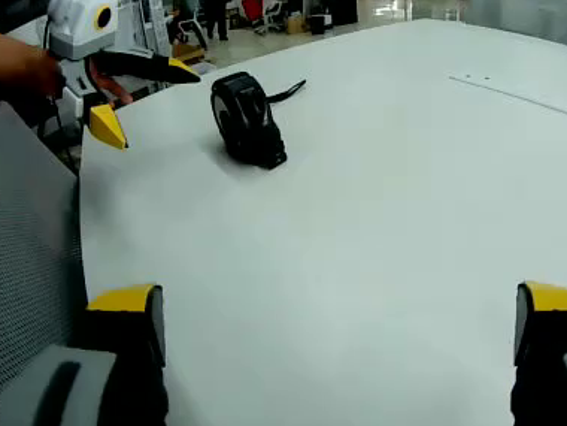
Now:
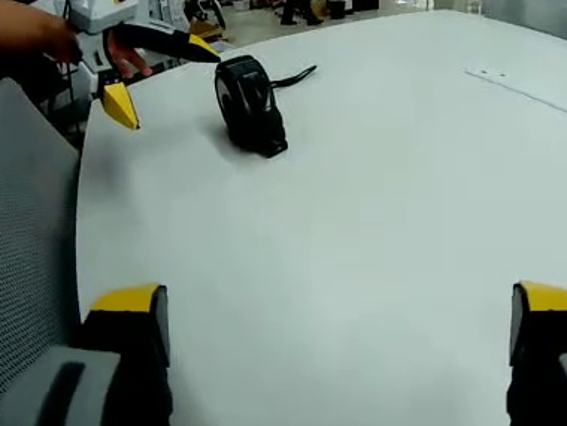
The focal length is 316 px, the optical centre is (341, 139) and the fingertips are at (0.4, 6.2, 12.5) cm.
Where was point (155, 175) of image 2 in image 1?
[151, 193]
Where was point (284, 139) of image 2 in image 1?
[283, 151]
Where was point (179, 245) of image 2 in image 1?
[184, 257]
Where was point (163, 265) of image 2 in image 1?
[168, 276]
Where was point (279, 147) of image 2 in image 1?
[279, 159]
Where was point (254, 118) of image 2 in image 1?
[253, 132]
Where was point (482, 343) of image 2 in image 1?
[483, 344]
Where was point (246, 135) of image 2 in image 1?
[246, 149]
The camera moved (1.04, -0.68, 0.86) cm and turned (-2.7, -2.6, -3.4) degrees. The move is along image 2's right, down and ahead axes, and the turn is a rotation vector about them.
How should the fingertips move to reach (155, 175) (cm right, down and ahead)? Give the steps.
In image 1: (151, 193)
Lens distortion: too large to triangulate
Depth by eye ≈ 29.0 cm
Right of the camera ≈ -19.5 cm
Down from the camera ≈ 3.8 cm
Offset = (right, down, depth) - fingertips = (-19.5, 3.8, 29.0) - (0.4, 6.2, 12.5) = (-19.9, -2.4, 16.5) cm
Would the fingertips close on that exact spot? no
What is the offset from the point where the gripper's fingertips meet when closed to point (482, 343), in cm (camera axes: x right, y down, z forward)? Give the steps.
In image 1: (483, 344)
Lens distortion: too large to triangulate
Depth by eye ≈ 14.4 cm
Right of the camera ≈ 8.3 cm
Down from the camera ≈ 12.0 cm
Offset = (right, down, depth) - fingertips = (8.3, 12.0, 14.4) - (0.4, 6.2, 12.5) = (7.9, 5.8, 1.9) cm
Would the fingertips close on that exact spot? no
